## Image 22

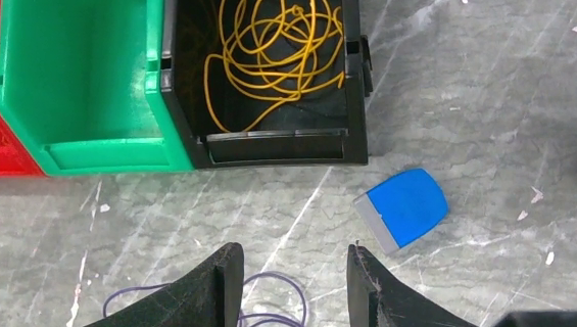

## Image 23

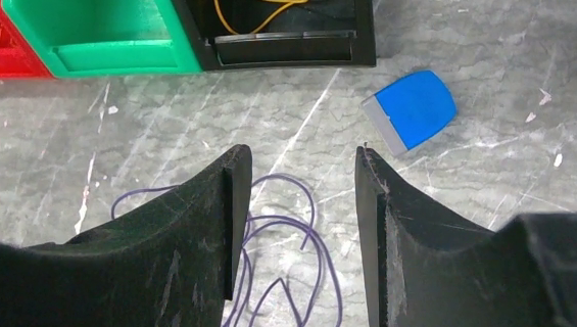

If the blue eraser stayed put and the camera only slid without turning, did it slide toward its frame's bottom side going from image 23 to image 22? no
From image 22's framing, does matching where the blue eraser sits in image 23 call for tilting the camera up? no
